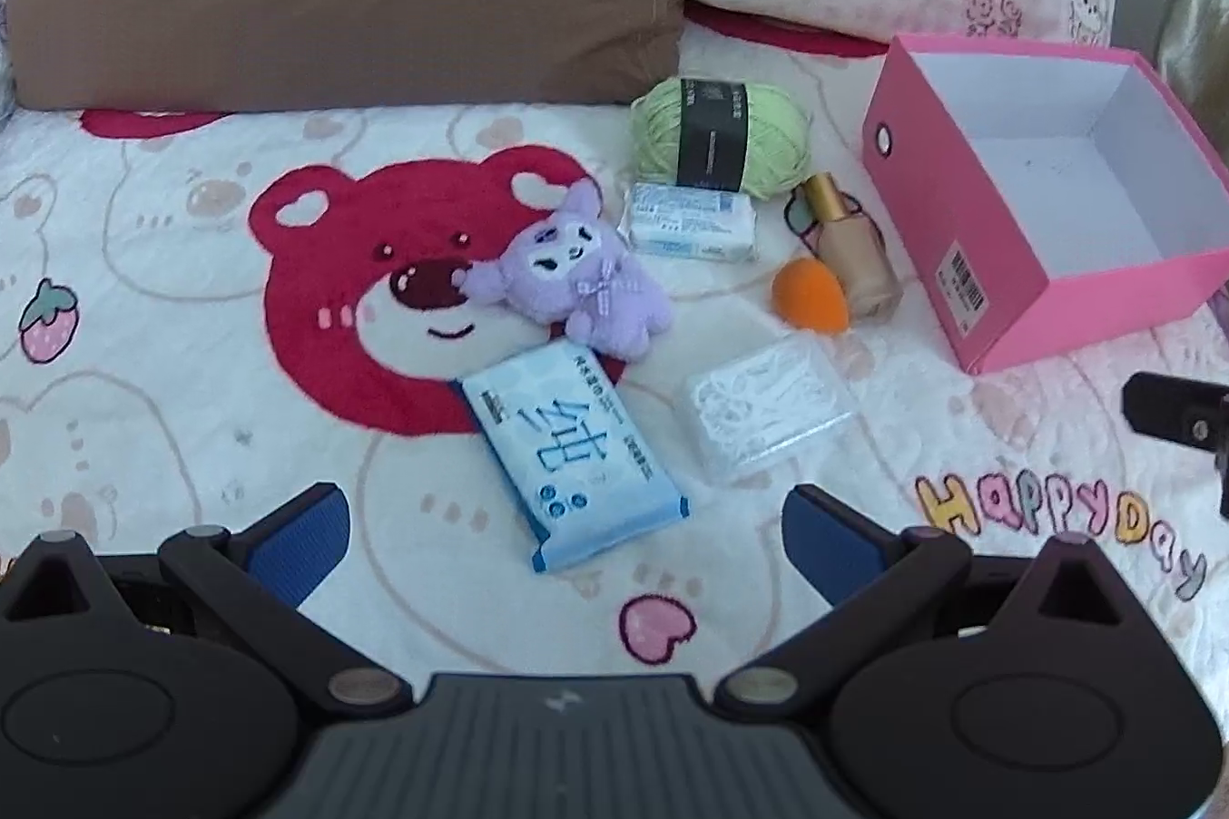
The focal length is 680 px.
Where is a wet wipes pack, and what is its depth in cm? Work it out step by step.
Location: (585, 478)
Edge pixels: (507, 476), (632, 423)
Apparent size = √((632 - 507)² + (476 - 423)²) = 136 px
Physical size ≈ 7.2 cm
Depth = focal length · physical size / apparent size = 680 · 7.2 / 136 = 36.0 cm
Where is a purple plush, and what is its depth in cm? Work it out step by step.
Location: (570, 269)
Edge pixels: (523, 231), (619, 358)
Apparent size = √((619 - 523)² + (358 - 231)²) = 159 px
Physical size ≈ 9.5 cm
Depth = focal length · physical size / apparent size = 680 · 9.5 / 159 = 40.6 cm
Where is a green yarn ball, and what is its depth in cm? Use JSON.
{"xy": [777, 155], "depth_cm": 40.5}
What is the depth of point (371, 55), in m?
0.47
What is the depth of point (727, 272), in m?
0.42
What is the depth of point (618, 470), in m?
0.34
